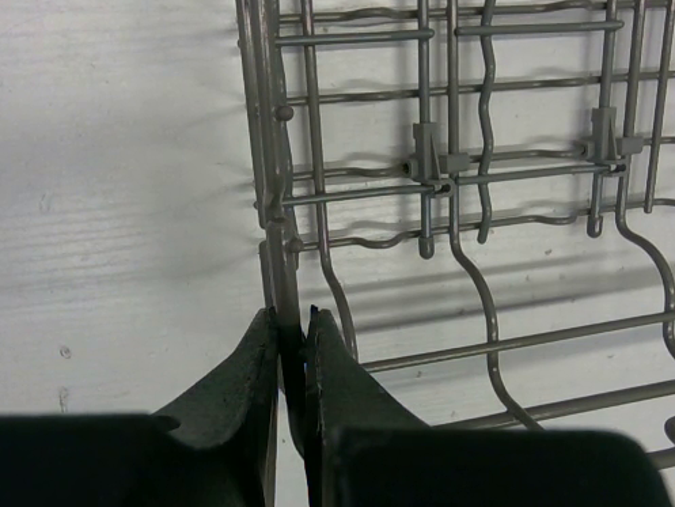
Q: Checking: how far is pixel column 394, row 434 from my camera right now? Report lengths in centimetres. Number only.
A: 4.1
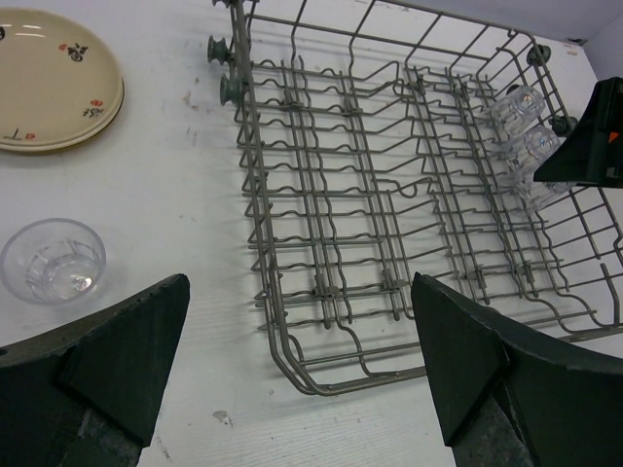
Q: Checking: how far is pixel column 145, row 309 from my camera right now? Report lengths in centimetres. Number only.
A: 11.3
